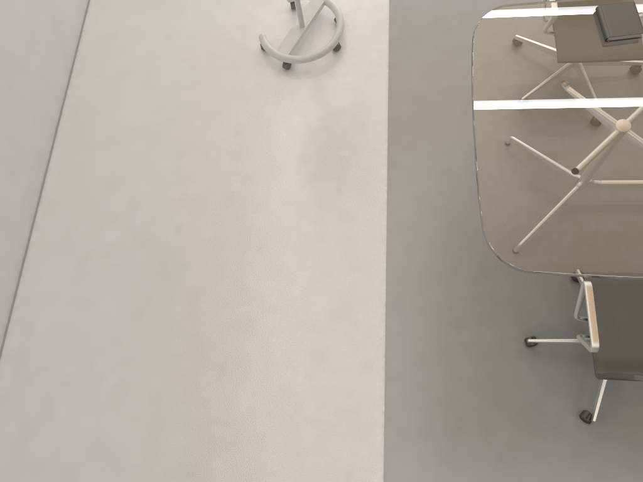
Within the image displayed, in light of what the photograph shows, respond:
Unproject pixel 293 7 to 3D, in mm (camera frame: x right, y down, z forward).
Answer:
(-183, -1532, 3648)

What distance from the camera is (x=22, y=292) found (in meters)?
3.18

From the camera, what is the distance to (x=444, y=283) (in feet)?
9.57

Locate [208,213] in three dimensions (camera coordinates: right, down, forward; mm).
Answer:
(-652, -162, 3222)

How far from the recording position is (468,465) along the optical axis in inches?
102

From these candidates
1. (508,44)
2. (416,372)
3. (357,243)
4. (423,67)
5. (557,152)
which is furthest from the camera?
(423,67)

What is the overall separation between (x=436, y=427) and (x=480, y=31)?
74.0 inches

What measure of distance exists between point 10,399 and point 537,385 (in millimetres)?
2712

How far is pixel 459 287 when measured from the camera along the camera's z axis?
114 inches

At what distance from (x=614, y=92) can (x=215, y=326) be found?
221 centimetres

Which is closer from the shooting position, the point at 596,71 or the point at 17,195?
the point at 596,71

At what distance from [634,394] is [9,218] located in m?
3.37

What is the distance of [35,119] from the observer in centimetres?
334

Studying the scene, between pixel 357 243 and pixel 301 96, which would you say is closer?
pixel 357 243

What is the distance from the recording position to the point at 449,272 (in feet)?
9.62

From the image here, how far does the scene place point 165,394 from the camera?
2878 mm

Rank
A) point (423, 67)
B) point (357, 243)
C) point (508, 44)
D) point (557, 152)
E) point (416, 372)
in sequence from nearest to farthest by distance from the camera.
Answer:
point (557, 152)
point (508, 44)
point (416, 372)
point (357, 243)
point (423, 67)

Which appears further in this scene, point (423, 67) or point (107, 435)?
point (423, 67)

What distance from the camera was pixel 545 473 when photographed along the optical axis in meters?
2.55

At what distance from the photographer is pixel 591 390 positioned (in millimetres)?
2653

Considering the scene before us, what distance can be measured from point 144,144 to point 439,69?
186cm

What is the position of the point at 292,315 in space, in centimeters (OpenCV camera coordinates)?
(-15, 39, 295)
